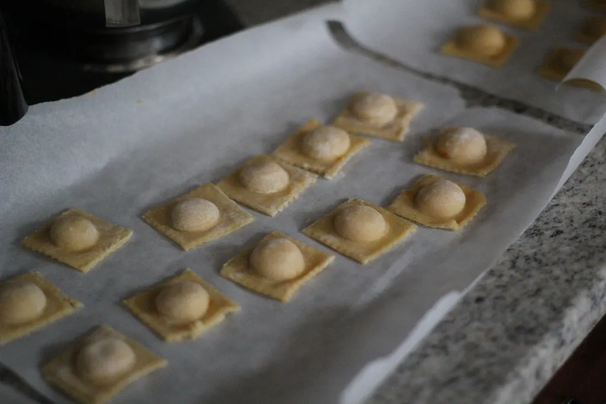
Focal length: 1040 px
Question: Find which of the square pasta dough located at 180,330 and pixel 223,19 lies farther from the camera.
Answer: pixel 223,19

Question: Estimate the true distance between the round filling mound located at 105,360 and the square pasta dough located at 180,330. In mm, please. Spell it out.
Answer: forty-seven millimetres

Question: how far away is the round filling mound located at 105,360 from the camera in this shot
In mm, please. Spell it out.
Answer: five hundred thirty-seven millimetres

